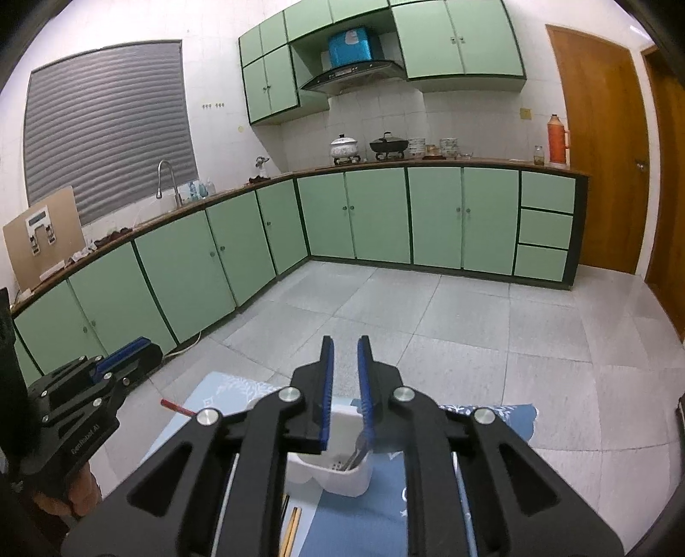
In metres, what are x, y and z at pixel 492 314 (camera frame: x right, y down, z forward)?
(0.823, 0.186, 1.283)

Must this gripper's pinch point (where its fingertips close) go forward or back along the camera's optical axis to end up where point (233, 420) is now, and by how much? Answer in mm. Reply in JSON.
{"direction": "back", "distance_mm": 61}

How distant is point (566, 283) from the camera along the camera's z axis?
1.266 metres

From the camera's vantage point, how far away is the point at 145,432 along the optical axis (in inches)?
32.31

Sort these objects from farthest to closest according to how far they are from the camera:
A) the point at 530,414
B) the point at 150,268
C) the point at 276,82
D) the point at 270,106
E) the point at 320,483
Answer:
1. the point at 270,106
2. the point at 276,82
3. the point at 150,268
4. the point at 530,414
5. the point at 320,483

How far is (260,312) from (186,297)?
1.667 feet

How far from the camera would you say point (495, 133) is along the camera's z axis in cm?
151.0

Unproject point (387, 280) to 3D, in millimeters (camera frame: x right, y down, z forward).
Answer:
(305, 1, 1801)

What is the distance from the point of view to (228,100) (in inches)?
71.52

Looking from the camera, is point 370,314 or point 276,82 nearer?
point 370,314

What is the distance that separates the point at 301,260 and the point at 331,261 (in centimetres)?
26.0

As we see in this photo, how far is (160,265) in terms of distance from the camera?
118.8 cm

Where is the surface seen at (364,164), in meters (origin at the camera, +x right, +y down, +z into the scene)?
(0.148, -0.802, 1.688)

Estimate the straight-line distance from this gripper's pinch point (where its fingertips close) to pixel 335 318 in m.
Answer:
1.382

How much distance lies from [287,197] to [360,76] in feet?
3.715

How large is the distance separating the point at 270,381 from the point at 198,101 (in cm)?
222.0

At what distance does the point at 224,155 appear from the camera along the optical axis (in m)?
1.947

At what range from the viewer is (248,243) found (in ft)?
5.574

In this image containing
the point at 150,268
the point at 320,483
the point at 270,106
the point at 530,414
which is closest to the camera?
the point at 320,483

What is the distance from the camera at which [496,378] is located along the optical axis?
0.916 metres

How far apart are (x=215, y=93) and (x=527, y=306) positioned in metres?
2.892

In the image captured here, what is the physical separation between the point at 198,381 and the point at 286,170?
2252mm

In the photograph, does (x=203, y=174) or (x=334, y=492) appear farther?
(x=203, y=174)

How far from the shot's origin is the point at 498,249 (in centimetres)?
145.9

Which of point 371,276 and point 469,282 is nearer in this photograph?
point 469,282

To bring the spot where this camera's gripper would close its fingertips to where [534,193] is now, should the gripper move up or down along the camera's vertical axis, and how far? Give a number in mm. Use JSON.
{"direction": "up", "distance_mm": 541}

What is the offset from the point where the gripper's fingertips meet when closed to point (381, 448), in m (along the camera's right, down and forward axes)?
(0.010, 0.013, -0.063)
